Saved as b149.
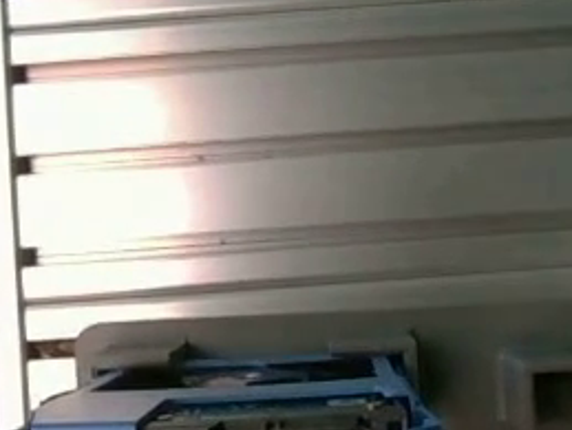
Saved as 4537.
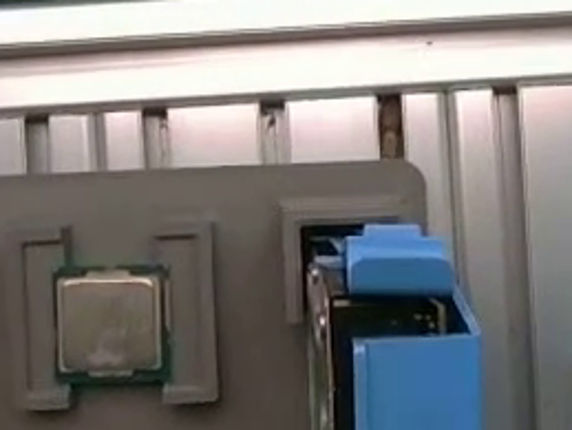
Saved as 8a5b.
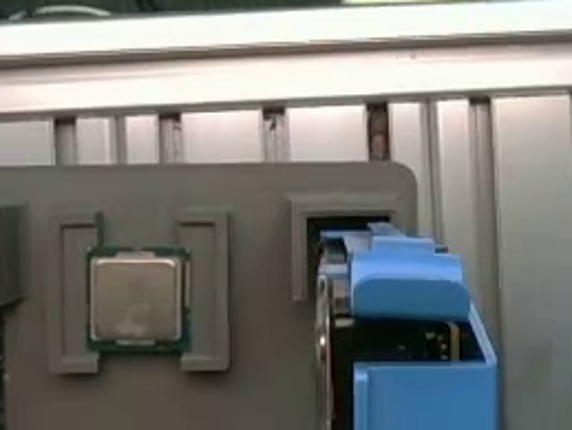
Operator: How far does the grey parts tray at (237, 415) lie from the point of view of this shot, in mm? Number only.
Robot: 331
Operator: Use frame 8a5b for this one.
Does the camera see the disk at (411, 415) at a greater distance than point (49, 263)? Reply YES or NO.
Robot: NO
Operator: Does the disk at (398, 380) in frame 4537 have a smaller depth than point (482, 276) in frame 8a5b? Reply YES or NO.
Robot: YES
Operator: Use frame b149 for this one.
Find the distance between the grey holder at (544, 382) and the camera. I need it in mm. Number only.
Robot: 340
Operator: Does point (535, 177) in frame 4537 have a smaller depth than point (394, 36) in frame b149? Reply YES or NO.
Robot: YES
